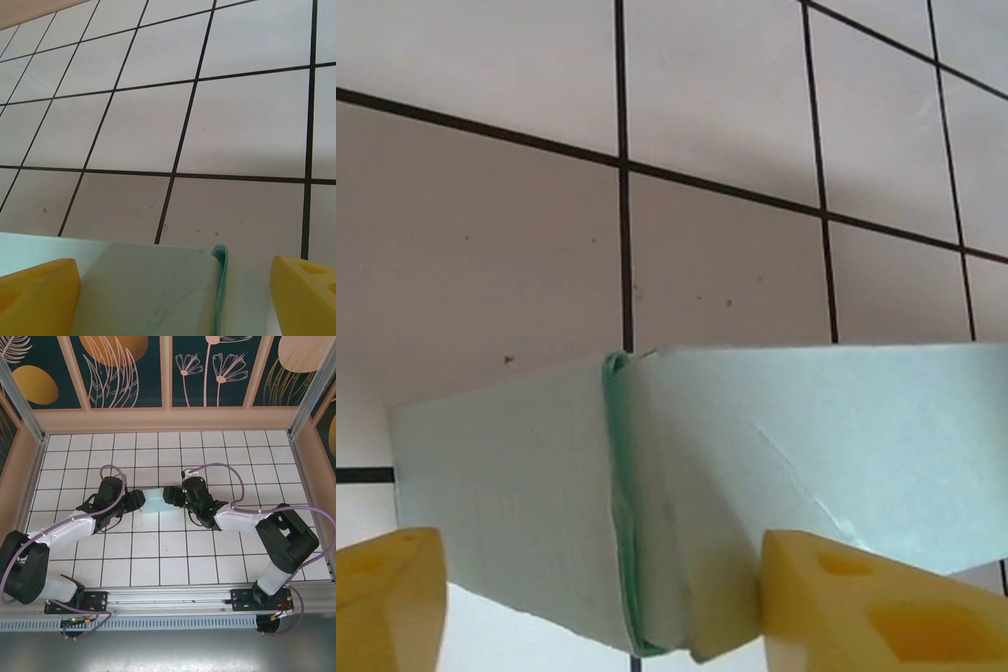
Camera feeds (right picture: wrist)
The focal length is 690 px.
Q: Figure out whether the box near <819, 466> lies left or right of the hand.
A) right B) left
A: A
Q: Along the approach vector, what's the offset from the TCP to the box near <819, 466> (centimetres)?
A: 1.5 centimetres
